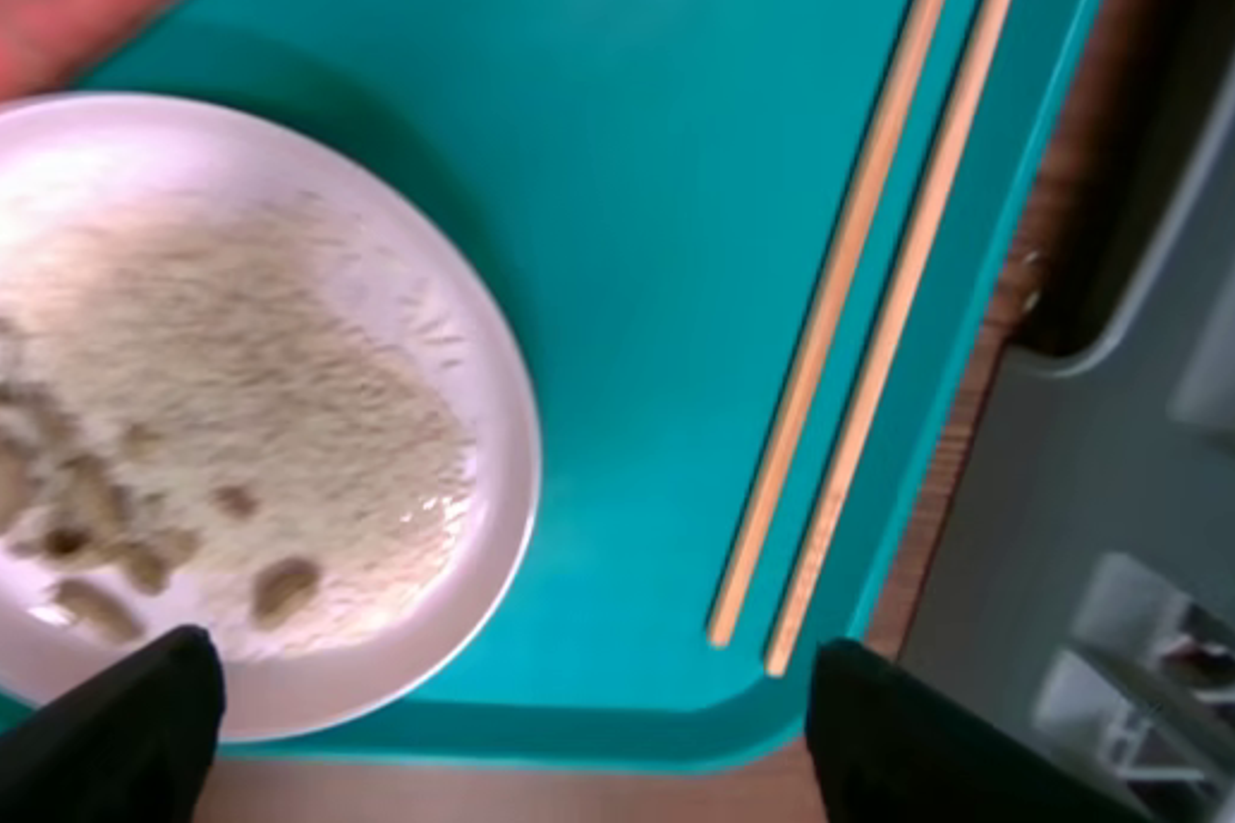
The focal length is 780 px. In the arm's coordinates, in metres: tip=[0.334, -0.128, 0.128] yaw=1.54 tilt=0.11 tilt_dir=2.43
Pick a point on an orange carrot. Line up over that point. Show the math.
Orange carrot: pixel (13, 20)
Spot straight below the gripper: (483, 370)
Gap right in the image: about -0.094 m
Gap up in the image: about 0.079 m
Image right, in the arm's axes = (cos(yaw), sin(yaw)) = (cos(1.54), sin(1.54)) = (0.031, 1.000)
Image up, in the arm's axes = (-sin(yaw), cos(yaw)) = (-1.000, 0.031)
Move = gap right * image right + gap up * image up = -0.094 * (0.031, 1.000) + 0.079 * (-1.000, 0.031) = (-0.082, -0.092) m
Target = tip + move = (0.334, -0.128) + (-0.082, -0.092) = (0.252, -0.220) m
Distance to move = sqrt((-0.082)^2 + (-0.092)^2) = 0.123 m
Lined up before moving (within 0.02 m)? 0.123 >= 0.02, so no
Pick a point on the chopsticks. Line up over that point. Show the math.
Chopsticks: pixel (893, 321)
Spot straight below the gripper: (483, 370)
Gap right in the image: about 0.114 m
Gap up in the image: about 0.009 m
Image right, in the arm's axes = (cos(yaw), sin(yaw)) = (cos(1.54), sin(1.54)) = (0.031, 1.000)
Image up, in the arm's axes = (-sin(yaw), cos(yaw)) = (-1.000, 0.031)
Move = gap right * image right + gap up * image up = 0.114 * (0.031, 1.000) + 0.009 * (-1.000, 0.031) = (-0.005, 0.114) m
Target = tip + move = (0.334, -0.128) + (-0.005, 0.114) = (0.329, -0.014) m
Distance to move = sqrt((-0.005)^2 + 0.114^2) = 0.114 m
Lined up before moving (within 0.02 m)? 0.114 >= 0.02, so no
